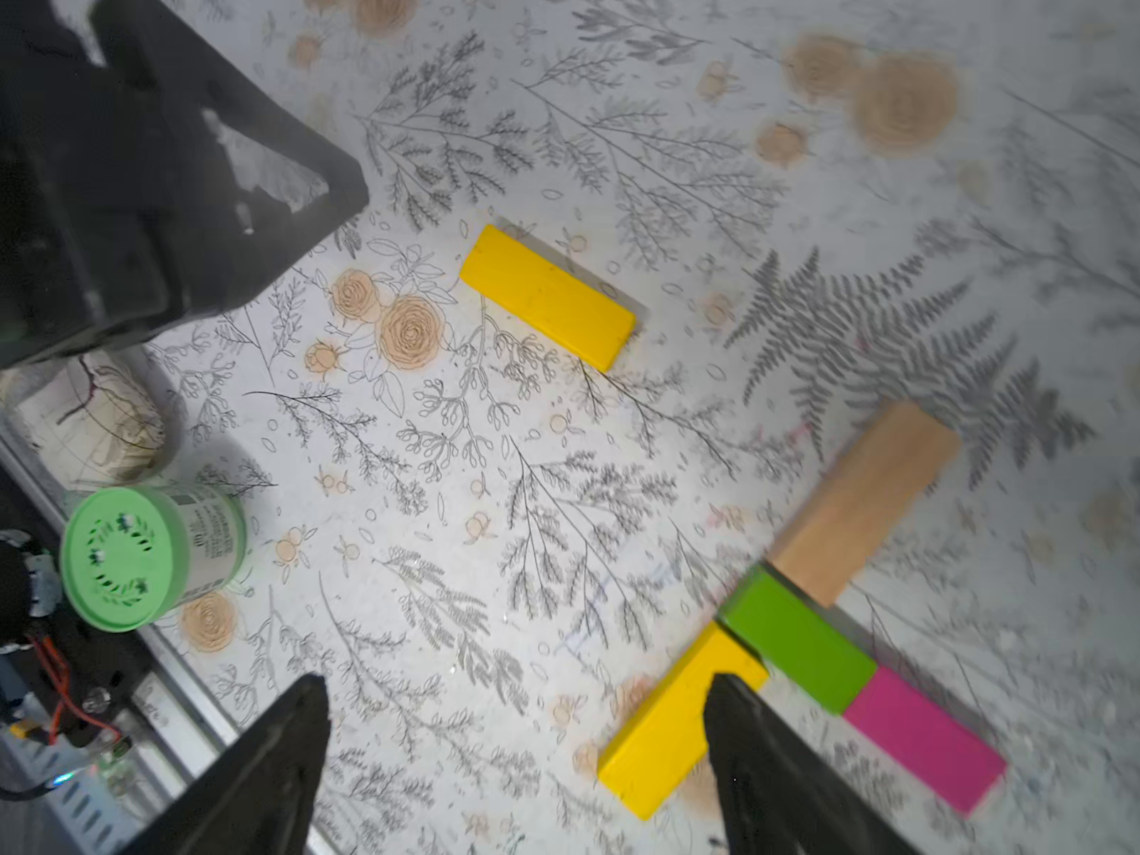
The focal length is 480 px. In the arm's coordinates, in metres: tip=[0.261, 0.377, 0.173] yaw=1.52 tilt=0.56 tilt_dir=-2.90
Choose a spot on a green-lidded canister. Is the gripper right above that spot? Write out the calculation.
Green-lidded canister: pixel (130, 553)
Where the gripper would land: (573, 555)
Offset right in the image: about -0.220 m
Offset up in the image: about 0.001 m
Image right, in the arm's axes = (cos(yaw), sin(yaw)) = (cos(1.52), sin(1.52)) = (0.051, 0.999)
Image up, in the arm's axes = (-sin(yaw), cos(yaw)) = (-0.999, 0.051)
Move = offset right * image right + offset up * image up = -0.220 * (0.051, 0.999) + 0.001 * (-0.999, 0.051) = (-0.012, -0.220) m
Target = tip + move = (0.261, 0.377) + (-0.012, -0.220) = (0.249, 0.157) m
Distance to move = sqrt((-0.012)^2 + (-0.220)^2) = 0.220 m
Lined up (within 0.02 m)? 0.220 >= 0.02, so no
